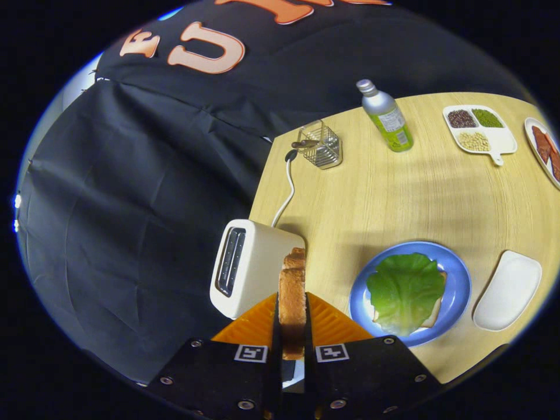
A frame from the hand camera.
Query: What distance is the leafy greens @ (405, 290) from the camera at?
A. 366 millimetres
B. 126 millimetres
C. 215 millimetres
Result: C
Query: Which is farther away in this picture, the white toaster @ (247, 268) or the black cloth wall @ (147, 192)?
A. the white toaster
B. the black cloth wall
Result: B
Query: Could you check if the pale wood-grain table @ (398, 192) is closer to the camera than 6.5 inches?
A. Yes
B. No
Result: B
